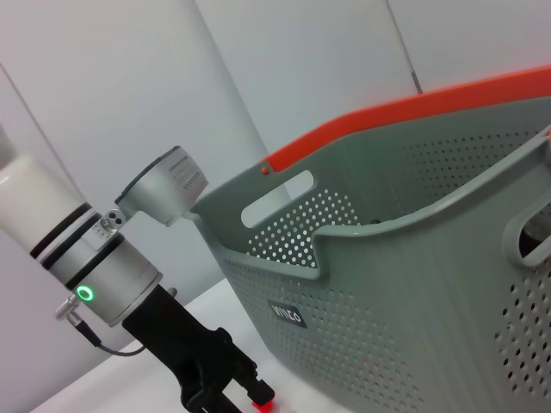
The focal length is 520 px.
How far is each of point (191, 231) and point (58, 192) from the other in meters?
0.47

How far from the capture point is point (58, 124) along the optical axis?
0.77 metres

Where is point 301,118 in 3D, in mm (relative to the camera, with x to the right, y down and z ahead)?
(29, -125, 727)

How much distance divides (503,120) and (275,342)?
29.3 cm

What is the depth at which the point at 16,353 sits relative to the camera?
774 mm

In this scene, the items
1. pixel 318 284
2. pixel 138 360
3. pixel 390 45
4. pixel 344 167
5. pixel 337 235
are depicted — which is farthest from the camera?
pixel 138 360

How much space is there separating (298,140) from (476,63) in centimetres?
21.2

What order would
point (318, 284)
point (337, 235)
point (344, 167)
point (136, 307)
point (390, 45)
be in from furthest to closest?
point (344, 167)
point (390, 45)
point (136, 307)
point (318, 284)
point (337, 235)

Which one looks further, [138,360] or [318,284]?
[138,360]

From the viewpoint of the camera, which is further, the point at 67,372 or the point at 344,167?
the point at 67,372

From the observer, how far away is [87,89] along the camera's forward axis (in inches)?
30.54

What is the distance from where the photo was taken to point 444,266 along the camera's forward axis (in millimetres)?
280

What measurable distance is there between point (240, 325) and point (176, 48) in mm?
436

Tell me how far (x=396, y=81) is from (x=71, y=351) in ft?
2.04

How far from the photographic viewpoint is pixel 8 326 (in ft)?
2.51

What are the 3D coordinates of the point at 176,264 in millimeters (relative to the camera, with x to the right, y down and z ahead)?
(-173, 95, 869)

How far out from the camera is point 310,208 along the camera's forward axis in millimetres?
612

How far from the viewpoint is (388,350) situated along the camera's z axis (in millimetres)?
333

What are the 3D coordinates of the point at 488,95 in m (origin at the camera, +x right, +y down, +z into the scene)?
(0.177, -0.097, 0.450)

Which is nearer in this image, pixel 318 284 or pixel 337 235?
pixel 337 235

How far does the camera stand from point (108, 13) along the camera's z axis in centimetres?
76.8

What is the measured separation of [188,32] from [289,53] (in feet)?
0.73

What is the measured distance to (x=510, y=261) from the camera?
296 millimetres
